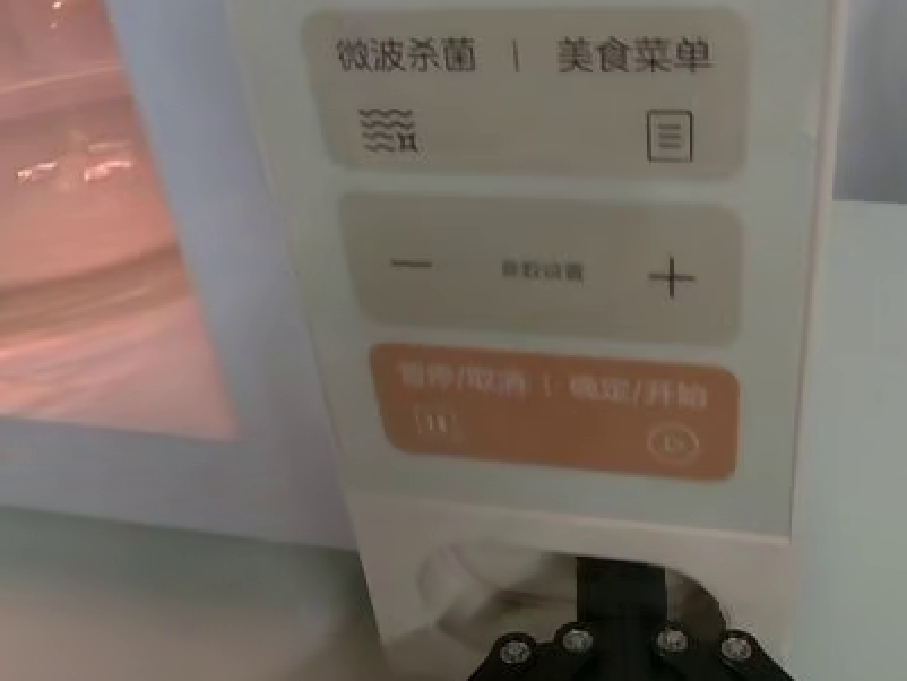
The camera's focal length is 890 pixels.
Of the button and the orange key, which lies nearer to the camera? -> The orange key.
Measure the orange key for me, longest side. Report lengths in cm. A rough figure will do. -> 6 centimeters.
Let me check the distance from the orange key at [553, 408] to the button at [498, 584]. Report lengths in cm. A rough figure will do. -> 5 centimeters.
